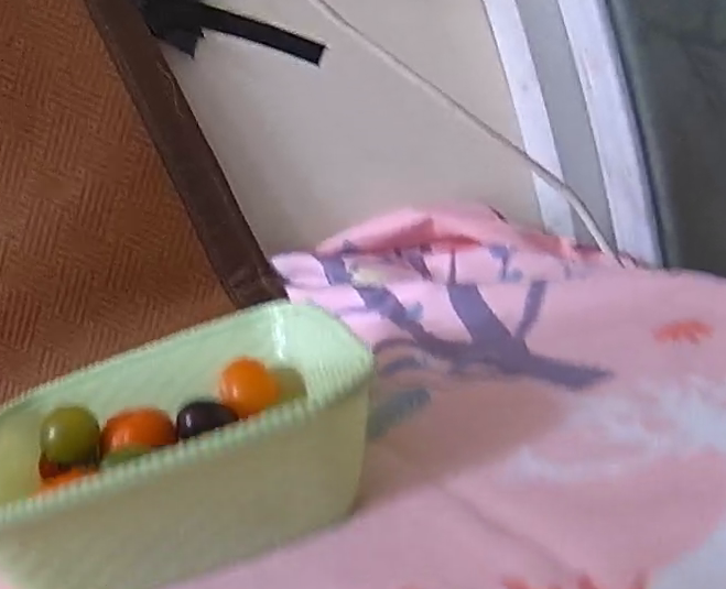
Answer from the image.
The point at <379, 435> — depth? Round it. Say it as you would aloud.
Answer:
thirty-five centimetres
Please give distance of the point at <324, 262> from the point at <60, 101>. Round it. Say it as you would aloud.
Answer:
twenty-one centimetres
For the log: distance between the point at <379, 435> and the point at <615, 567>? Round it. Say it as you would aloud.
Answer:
fourteen centimetres
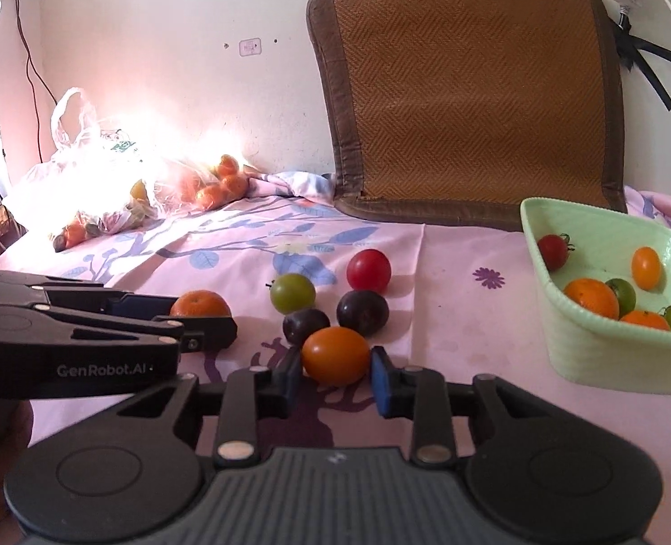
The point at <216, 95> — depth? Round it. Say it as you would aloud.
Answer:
forty-two centimetres
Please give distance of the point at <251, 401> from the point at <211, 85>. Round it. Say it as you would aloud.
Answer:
forty-eight centimetres
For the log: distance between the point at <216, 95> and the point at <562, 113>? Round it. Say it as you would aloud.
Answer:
forty-six centimetres
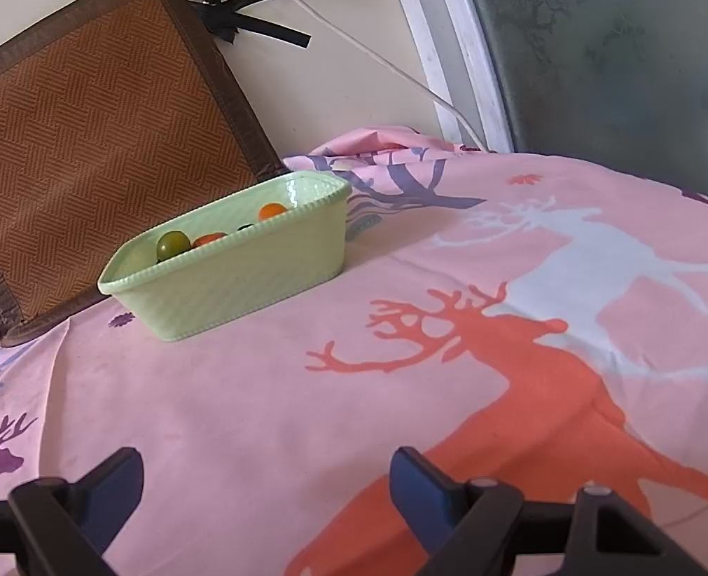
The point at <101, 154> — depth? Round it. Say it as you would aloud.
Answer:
fifty-two centimetres
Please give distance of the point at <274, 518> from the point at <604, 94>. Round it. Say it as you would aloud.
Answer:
fifty centimetres
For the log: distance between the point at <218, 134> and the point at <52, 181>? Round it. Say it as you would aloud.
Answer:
twenty centimetres
